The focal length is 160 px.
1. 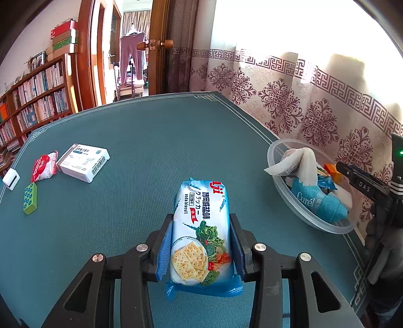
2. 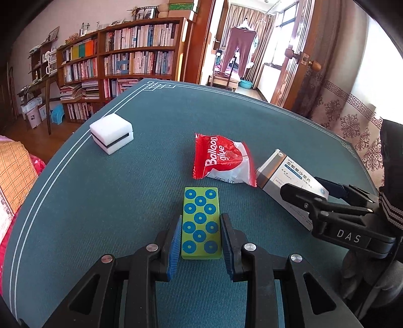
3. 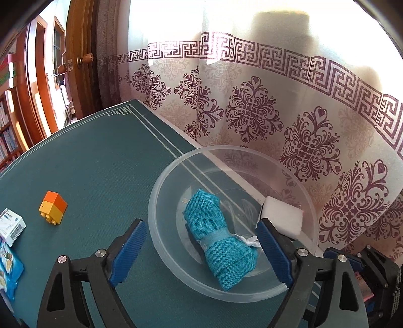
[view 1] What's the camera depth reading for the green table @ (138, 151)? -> About 26.2 cm
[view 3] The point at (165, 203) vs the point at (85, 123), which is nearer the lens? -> The point at (165, 203)
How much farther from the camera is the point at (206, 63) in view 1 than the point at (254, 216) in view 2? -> 55.8 cm
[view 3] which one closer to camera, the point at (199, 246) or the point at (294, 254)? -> The point at (294, 254)
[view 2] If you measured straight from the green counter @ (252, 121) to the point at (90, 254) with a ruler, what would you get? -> About 32.6 cm
